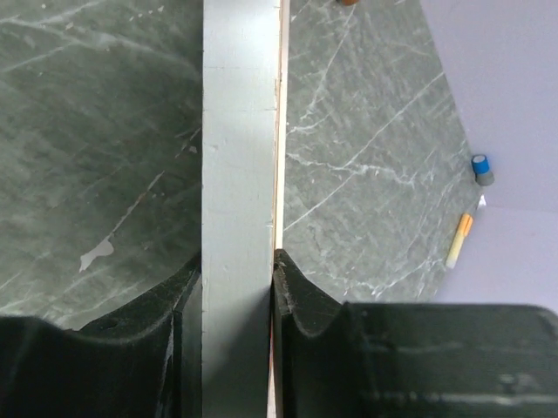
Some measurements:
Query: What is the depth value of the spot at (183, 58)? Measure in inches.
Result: approx. 13.8 in
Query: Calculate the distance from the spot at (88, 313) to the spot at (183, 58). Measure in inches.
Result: approx. 9.8 in
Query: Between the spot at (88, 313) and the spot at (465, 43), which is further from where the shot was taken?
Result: the spot at (465, 43)
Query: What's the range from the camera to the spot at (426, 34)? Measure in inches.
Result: approx. 24.7 in
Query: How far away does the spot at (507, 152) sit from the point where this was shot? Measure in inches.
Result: approx. 29.8 in
